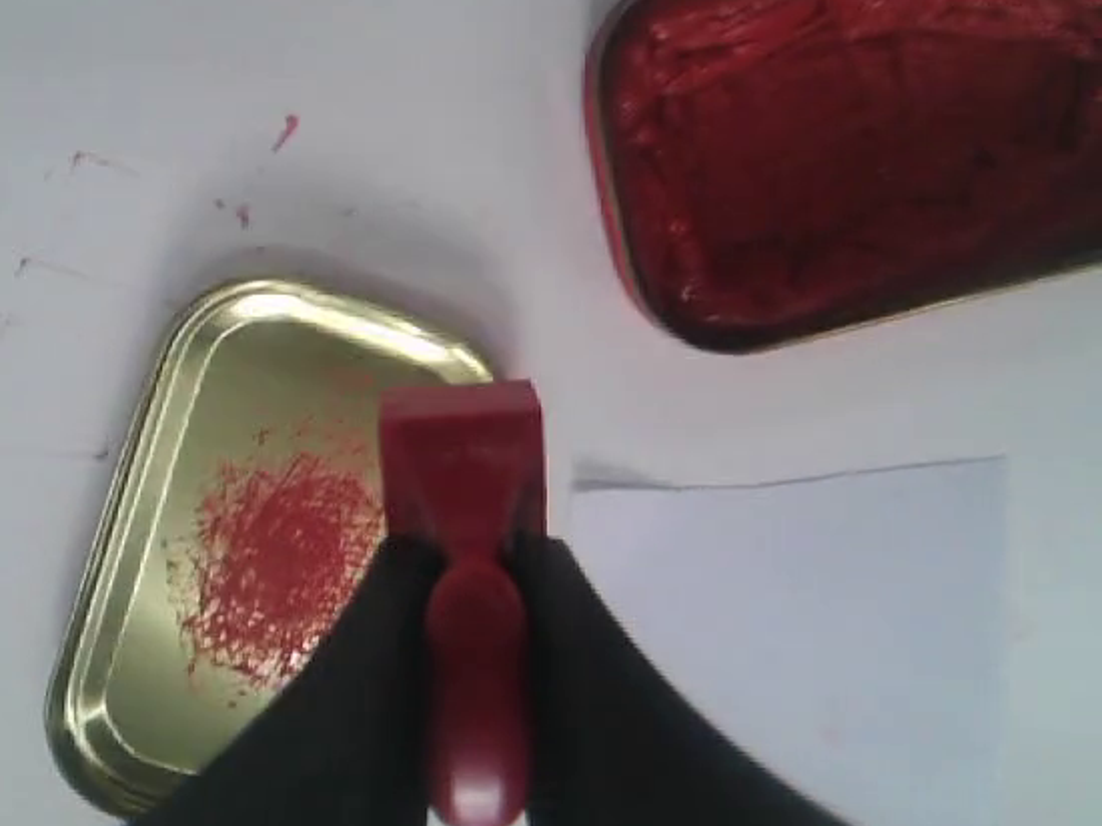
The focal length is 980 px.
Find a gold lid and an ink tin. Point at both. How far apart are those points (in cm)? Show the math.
Gold lid: pixel (149, 534), depth ~ 23.6 cm
Ink tin: pixel (608, 171), depth ~ 21.4 cm
Offset across the image ~ 13.4 cm
Depth offset = 23.6 - 21.4 = 2.2 cm
Distance = sqrt(offset across the image**2 + depth offset**2) = sqrt(13.4**2 + 2.2**2) = 13.6 cm
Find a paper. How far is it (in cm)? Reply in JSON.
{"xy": [802, 632], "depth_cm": 24.7}
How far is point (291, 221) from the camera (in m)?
0.226
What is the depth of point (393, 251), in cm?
22.8
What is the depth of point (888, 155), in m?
0.225
